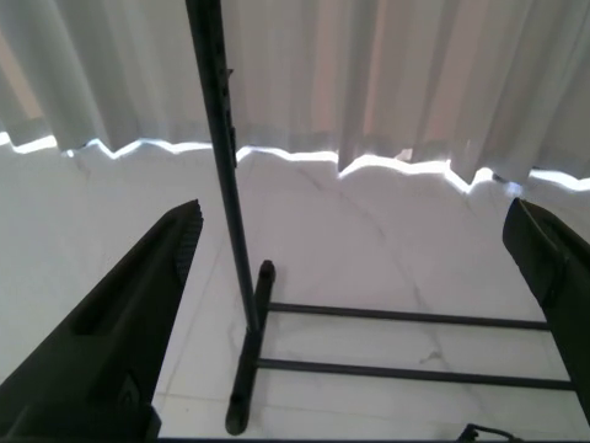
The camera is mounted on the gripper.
Looking at this photo, what's the depth of the point at [535, 140]? Roughly is fine. Reply in plain English.
Answer: The point at [535, 140] is at a depth of 46 in.
Which is further into the scene, the point at [144, 166] or the point at [246, 283]? Reply in plain English.
Answer: Measured from the camera, the farther of the point at [144, 166] and the point at [246, 283] is the point at [144, 166].
110 in — is the point at [253, 220] closer than that to the camera?
Answer: Yes.
how far away is the point at [543, 74] from the camera in this shot
Roughly is fine. Reply in plain English.
Answer: The point at [543, 74] appears at a camera distance of 42 in.
In three-dimensional space, how far apart are the point at [253, 220] and the point at [535, 140]? Roughly is fine. Reply in plain English.
Answer: The point at [253, 220] and the point at [535, 140] are 34 in apart.
the camera and the point at [268, 380] less than 20 in apart?
Answer: No.
Give me the direct distance from the point at [246, 283] to the point at [543, 74]. Roughly is fine. Reply in plain English.
Answer: The distance separating the point at [246, 283] and the point at [543, 74] is roughly 39 in.
